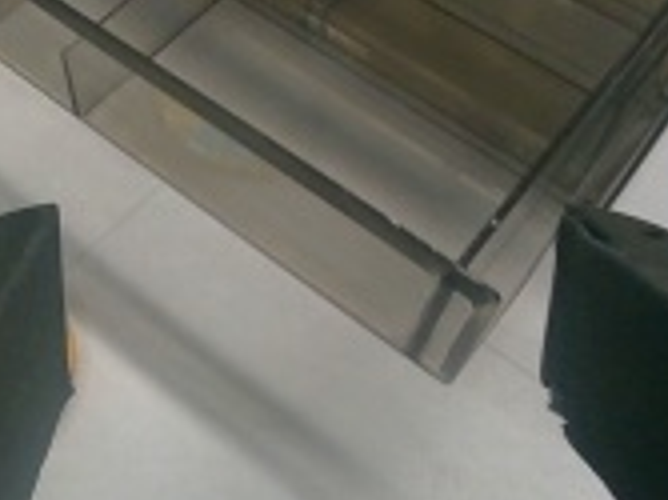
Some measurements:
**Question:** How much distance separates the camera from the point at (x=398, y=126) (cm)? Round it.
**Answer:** Depth: 20 cm.

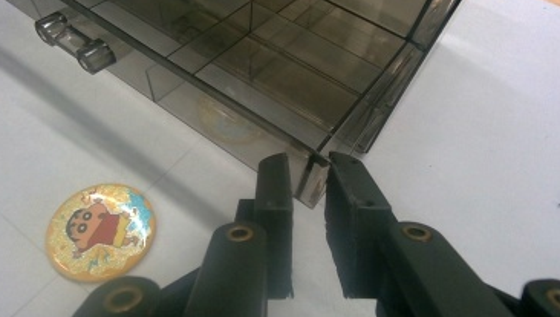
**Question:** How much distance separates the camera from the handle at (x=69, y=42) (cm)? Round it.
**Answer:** Depth: 12 cm.

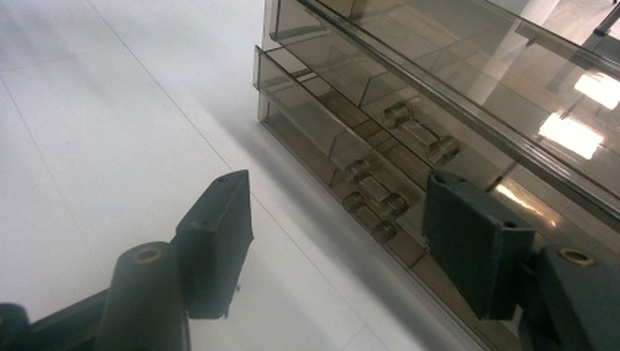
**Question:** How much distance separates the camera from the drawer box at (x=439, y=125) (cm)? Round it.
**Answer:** Depth: 13 cm.

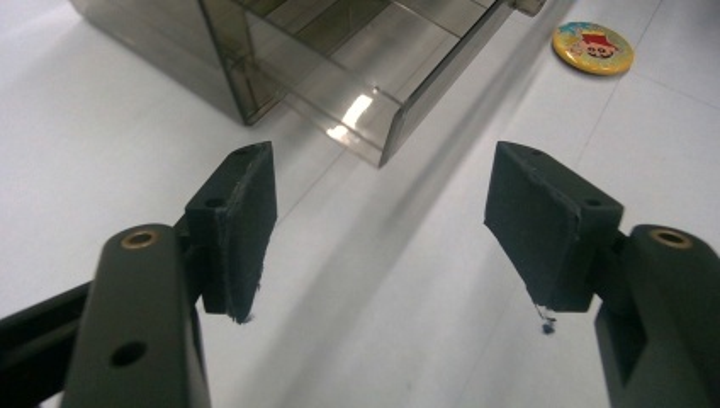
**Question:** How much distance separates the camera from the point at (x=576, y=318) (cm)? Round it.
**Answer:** Depth: 14 cm.

